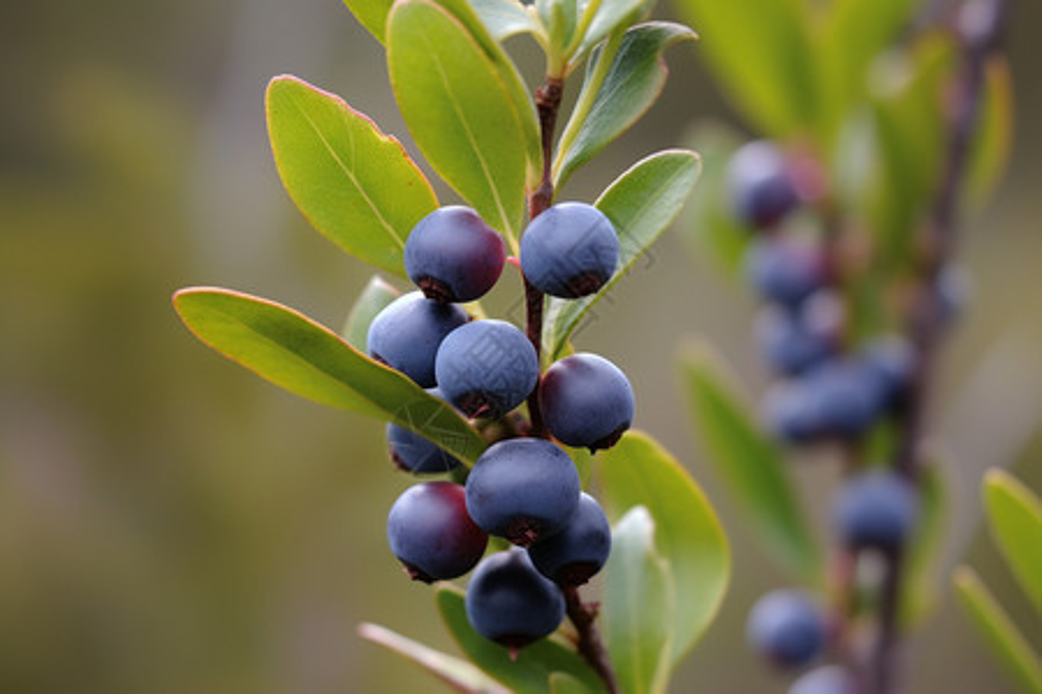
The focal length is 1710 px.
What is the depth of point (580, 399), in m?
0.164
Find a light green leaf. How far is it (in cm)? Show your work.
Location: (318, 364)
Endpoints: (174, 294), (482, 445)
Apparent size = √((482 − 174)² + (445 − 294)²) = 343 px
Actual size ≈ 3.4 cm
Depth = focal length × actual size / apparent size = 1710 × 3.4 / 343 = 17.0 cm
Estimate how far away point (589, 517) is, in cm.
16.8
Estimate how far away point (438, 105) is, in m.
0.168
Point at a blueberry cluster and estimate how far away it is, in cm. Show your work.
Location: (489, 394)
Endpoints: (471, 209), (512, 648)
Apparent size = √((512 − 471)² + (648 − 209)²) = 441 px
Actual size ≈ 4.3 cm
Depth = focal length × actual size / apparent size = 1710 × 4.3 / 441 = 16.7 cm
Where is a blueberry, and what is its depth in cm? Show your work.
Location: (522, 489)
Endpoints: (468, 503), (577, 477)
Apparent size = √((577 − 468)² + (503 − 477)²) = 112 px
Actual size ≈ 1.1 cm
Depth = focal length × actual size / apparent size = 1710 × 1.1 / 112 = 16.8 cm
